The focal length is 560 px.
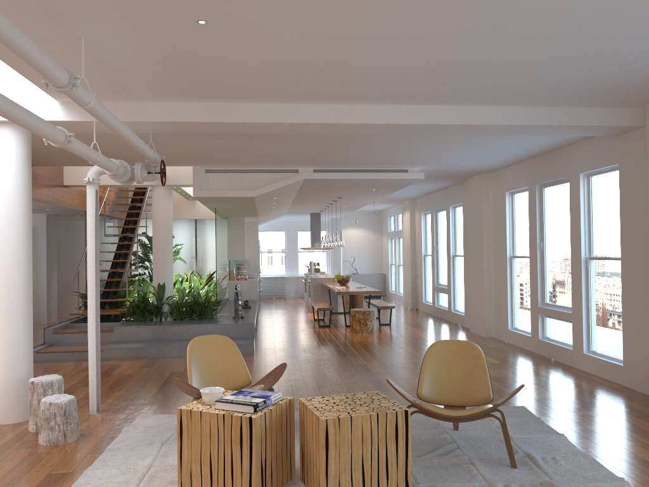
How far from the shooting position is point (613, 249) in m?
6.23

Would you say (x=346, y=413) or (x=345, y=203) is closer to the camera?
(x=346, y=413)

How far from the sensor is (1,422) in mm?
4862

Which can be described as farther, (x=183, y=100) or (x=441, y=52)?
(x=183, y=100)

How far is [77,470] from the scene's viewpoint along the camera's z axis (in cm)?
381

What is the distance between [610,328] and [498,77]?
135 inches

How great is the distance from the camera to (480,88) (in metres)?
4.70

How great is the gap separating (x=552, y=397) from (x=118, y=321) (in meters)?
6.75

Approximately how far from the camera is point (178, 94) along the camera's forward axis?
4.73m

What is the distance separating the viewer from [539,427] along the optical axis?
454 centimetres

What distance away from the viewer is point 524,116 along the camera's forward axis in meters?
5.33

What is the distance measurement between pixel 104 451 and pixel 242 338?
14.3 feet

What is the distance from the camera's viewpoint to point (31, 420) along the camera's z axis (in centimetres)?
467

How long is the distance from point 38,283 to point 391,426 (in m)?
10.9

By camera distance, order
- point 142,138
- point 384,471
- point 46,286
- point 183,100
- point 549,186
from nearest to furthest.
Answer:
1. point 384,471
2. point 183,100
3. point 142,138
4. point 549,186
5. point 46,286

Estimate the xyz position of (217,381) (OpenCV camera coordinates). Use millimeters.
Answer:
(-897, 1157, 4719)

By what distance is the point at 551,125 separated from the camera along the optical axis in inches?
211

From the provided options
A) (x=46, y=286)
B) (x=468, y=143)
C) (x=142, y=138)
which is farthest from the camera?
(x=46, y=286)

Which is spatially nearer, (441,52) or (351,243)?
(441,52)

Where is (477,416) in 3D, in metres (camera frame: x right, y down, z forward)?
(1.04, 1.17, 3.82)

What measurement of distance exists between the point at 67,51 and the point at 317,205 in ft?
30.9

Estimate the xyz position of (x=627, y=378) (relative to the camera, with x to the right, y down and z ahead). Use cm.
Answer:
(315, 140, 583)

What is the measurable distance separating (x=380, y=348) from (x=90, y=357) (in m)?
4.42
